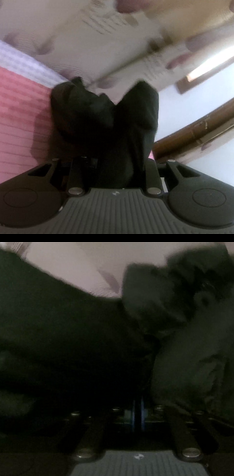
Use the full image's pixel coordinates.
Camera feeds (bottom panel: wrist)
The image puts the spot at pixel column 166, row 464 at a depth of 5.1 cm.
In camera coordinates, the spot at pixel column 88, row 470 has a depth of 5.1 cm.
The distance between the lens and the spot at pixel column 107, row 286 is 40.2 cm.
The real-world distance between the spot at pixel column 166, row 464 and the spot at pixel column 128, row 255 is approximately 34.6 cm.
